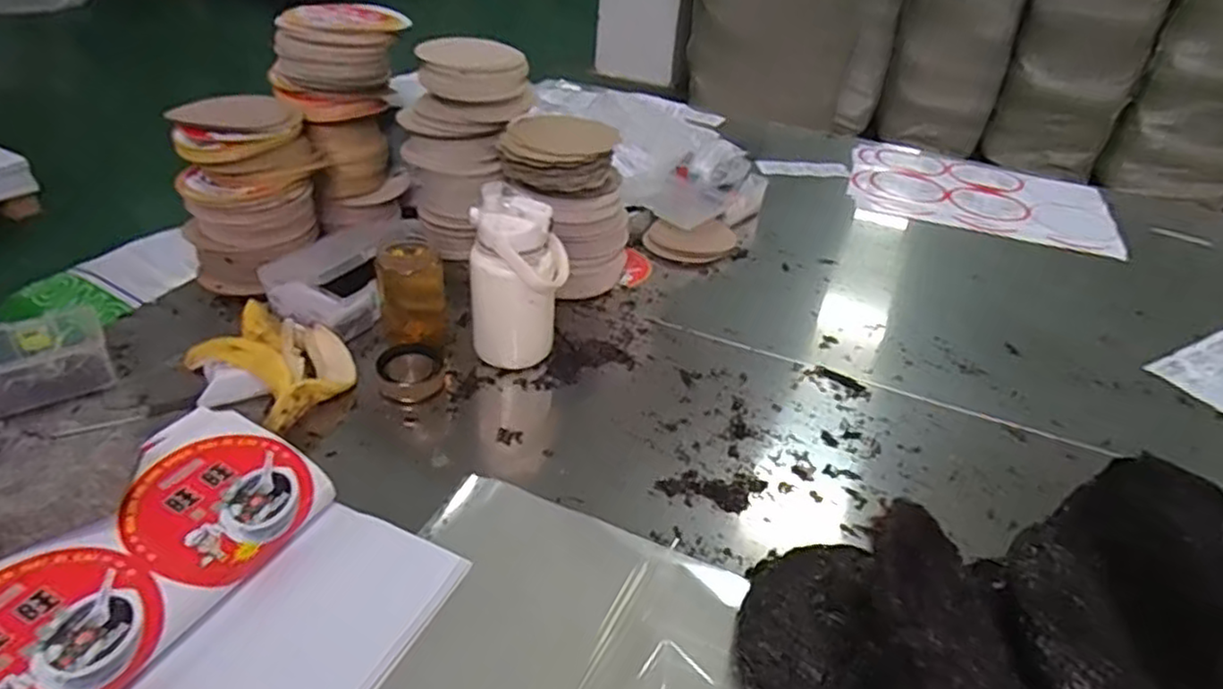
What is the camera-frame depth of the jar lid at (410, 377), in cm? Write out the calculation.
Edge pixels: (376, 372), (446, 372)
True span across the view ≈ 8.4 cm
Apparent span = 446 - 376 = 70 px
Focal length ≈ 690 px
Distance from the camera = focal length * true span / apparent span = 690 * 8.4 / 70 = 82.8 cm
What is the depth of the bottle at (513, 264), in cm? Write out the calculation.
Edge pixels: (502, 180), (502, 369)
True span across the view ≈ 22.9 cm
Apparent span = 369 - 180 = 189 px
Distance from the camera = focal length * true span / apparent span = 690 * 22.9 / 189 = 83.6 cm
